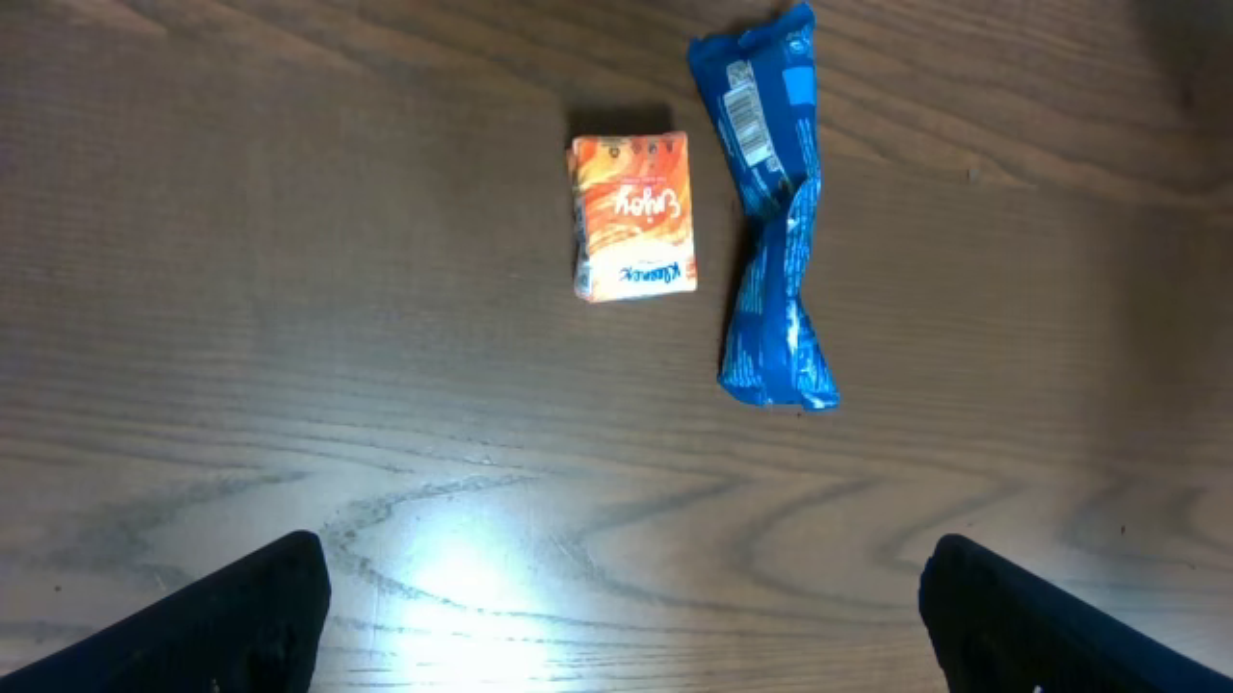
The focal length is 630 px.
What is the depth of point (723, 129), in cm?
30.4
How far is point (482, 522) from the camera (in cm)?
30.9
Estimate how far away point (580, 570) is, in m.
0.325
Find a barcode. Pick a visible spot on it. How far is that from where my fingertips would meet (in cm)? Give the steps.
Where the fingertips would meet: at (615, 569), depth ≈ 9.5 cm
Barcode: at (742, 104), depth ≈ 29.2 cm
Forward = object depth - fingertip depth = 29.2 - 9.5 = 19.7 cm
Right of the fingertips ≈ 5.8 cm
Down from the fingertips ≈ -14.8 cm
Straight-line distance = √(forward² + right² + down²) = √(19.7² + 5.8² + (-14.8)²) = 25.3 cm
